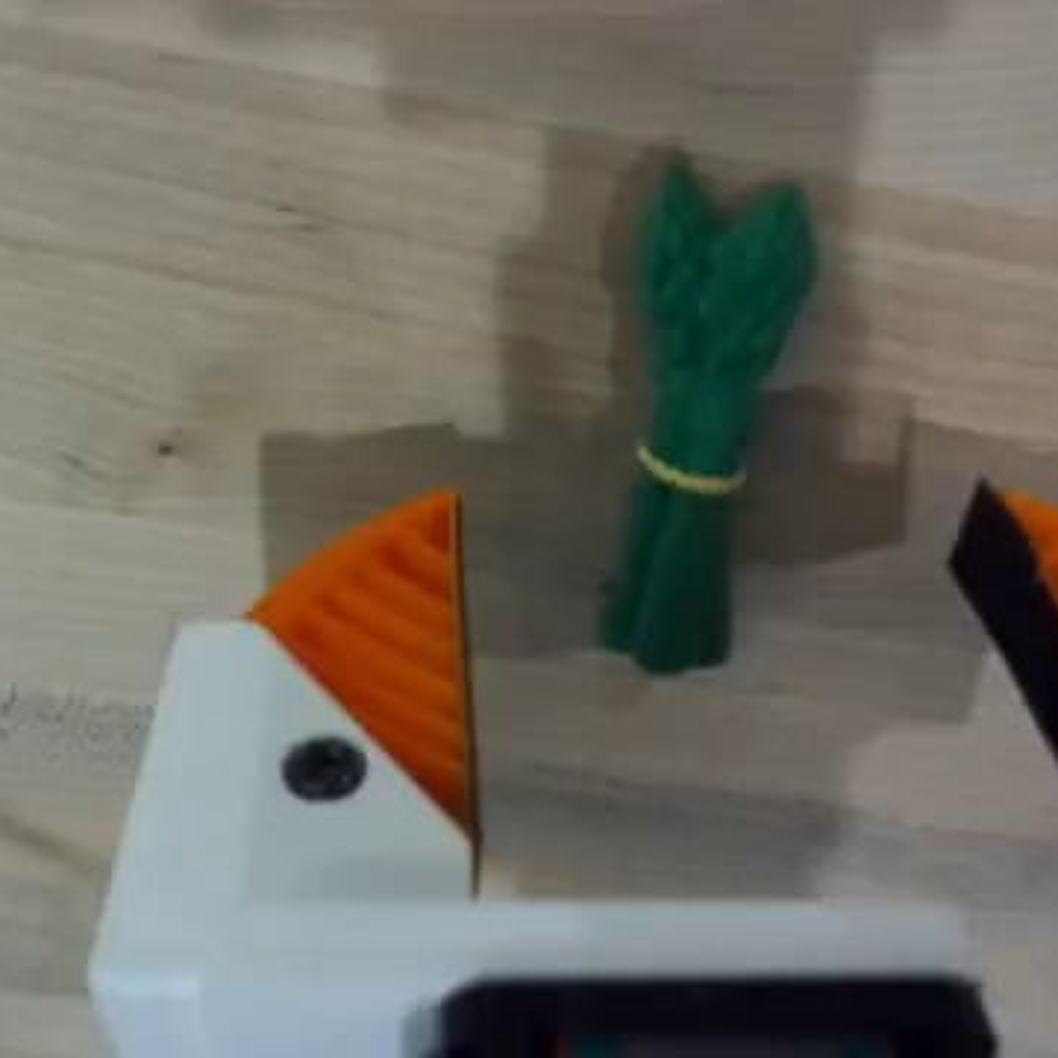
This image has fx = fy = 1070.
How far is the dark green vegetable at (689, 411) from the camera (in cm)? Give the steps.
True size ~ 6.8 cm
Opposite edges: (633, 660), (736, 210)
Size in pixels = sqrt((736 - 633)**2 + (660 - 210)**2) = 462 px
Depth = focal length * true size / size in pixels = 1070 * 6.8 / 462 = 15.7 cm
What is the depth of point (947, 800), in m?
0.194
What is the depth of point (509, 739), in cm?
18.8
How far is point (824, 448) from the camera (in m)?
0.164
